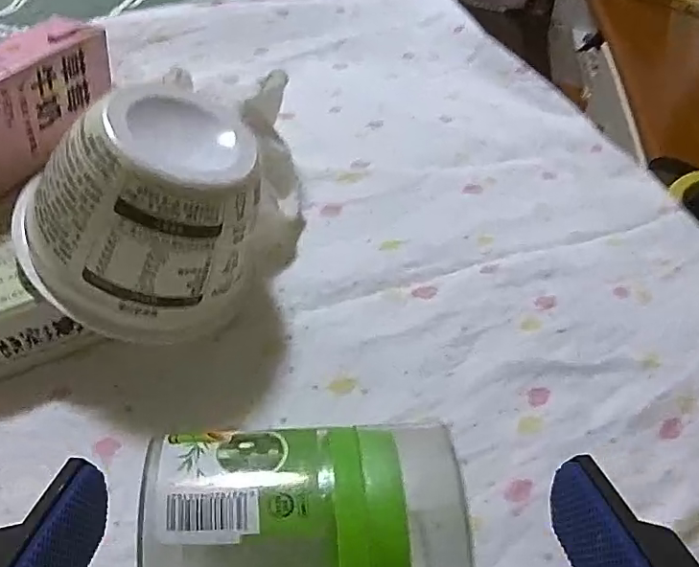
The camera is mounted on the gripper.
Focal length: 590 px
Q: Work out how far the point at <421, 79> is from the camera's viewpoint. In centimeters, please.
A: 37.2 centimeters
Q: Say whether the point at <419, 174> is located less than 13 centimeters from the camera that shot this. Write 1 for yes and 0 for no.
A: 0
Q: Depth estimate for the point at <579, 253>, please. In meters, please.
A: 0.258 meters
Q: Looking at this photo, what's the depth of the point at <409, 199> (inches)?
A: 10.9 inches
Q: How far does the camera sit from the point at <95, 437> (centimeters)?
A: 17.6 centimeters
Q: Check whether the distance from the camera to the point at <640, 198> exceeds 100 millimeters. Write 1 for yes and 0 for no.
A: 1
